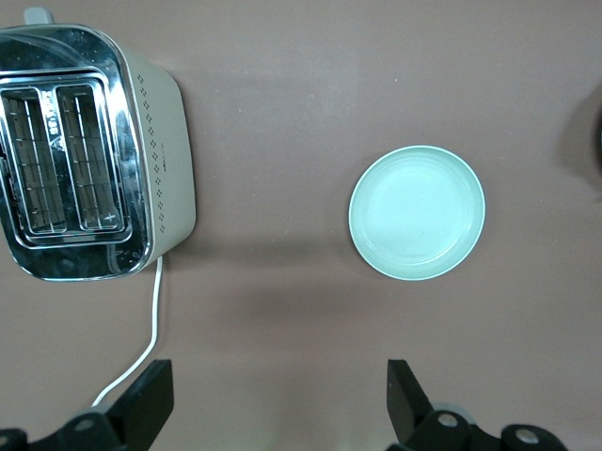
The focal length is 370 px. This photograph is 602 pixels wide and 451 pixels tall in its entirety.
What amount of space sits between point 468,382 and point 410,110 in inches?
17.94

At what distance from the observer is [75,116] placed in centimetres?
36.1

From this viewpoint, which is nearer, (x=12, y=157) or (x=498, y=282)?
(x=12, y=157)

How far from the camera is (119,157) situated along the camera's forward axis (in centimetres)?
35.2

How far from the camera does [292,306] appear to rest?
0.579 meters

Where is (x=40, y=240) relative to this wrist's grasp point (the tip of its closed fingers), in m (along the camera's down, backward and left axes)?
(-0.051, -0.197, 0.253)

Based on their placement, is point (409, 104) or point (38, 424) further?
point (38, 424)

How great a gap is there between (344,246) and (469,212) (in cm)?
19.2

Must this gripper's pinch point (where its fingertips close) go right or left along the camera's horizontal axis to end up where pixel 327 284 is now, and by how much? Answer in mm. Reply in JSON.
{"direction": "right", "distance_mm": 48}

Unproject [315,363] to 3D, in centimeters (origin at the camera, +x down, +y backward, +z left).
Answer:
(22.1, -59.9, -1.9)

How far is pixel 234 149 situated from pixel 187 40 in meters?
0.160

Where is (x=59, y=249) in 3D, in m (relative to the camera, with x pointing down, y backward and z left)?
(0.020, -0.366, 0.247)

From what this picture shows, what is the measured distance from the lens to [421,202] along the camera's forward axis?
21.32 inches

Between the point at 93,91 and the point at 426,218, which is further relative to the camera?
the point at 426,218

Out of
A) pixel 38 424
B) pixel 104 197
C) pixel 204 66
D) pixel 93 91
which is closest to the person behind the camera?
pixel 93 91

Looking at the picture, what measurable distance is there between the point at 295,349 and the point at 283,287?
0.109 m

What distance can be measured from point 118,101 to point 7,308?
451mm

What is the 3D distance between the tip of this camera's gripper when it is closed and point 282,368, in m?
0.469

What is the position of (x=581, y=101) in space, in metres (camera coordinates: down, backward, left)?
(-0.185, -0.519, -0.399)

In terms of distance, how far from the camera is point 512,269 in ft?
1.866

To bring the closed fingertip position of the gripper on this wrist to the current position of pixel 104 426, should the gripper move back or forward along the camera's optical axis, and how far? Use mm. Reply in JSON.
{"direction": "back", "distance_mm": 61}

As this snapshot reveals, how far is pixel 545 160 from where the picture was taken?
53.6 cm

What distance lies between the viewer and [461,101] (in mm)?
518

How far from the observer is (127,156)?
352mm

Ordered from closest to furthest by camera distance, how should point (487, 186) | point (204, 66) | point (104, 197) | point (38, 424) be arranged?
point (104, 197) → point (204, 66) → point (487, 186) → point (38, 424)

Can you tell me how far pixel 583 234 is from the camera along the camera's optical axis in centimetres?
55.8

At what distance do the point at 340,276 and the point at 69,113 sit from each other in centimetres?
40.5
